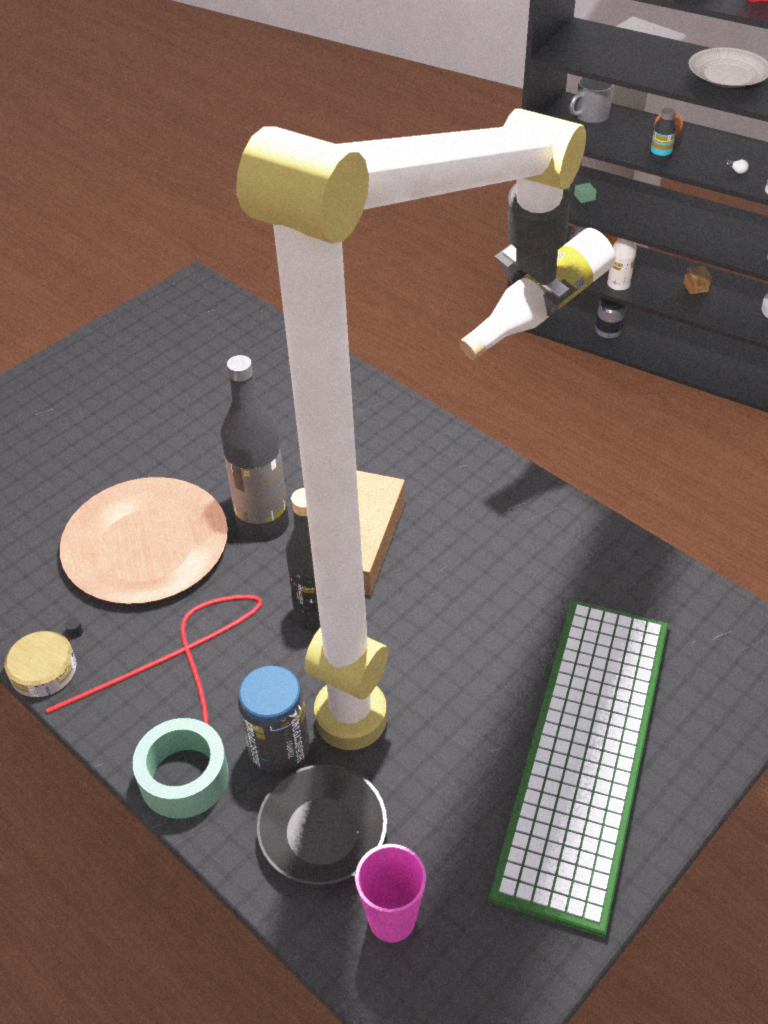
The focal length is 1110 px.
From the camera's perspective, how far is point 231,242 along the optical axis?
3.333 m

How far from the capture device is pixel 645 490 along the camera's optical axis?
2621mm

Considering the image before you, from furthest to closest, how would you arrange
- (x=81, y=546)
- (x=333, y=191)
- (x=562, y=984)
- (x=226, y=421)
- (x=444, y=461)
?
(x=444, y=461)
(x=81, y=546)
(x=226, y=421)
(x=562, y=984)
(x=333, y=191)

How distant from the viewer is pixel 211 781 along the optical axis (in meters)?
1.288

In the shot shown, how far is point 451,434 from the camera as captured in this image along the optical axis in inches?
68.41

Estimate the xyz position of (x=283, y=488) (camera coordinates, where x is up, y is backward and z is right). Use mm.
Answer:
(33, -1556, -140)

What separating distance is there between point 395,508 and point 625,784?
0.499 meters

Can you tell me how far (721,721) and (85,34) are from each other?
12.815 ft

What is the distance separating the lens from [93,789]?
6.969 feet

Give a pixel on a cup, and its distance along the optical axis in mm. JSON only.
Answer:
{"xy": [391, 888], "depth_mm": 1222}

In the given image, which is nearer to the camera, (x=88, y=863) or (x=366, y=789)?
(x=366, y=789)

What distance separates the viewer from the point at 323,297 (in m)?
0.875

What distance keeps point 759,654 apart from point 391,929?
0.612 metres

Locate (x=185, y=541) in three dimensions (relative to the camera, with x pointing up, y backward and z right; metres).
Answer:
(-0.042, -1.594, -0.284)

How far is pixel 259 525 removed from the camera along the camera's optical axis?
61.76 inches

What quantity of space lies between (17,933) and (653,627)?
1.246m

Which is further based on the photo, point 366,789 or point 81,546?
point 81,546

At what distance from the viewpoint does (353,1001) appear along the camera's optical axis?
3.827ft
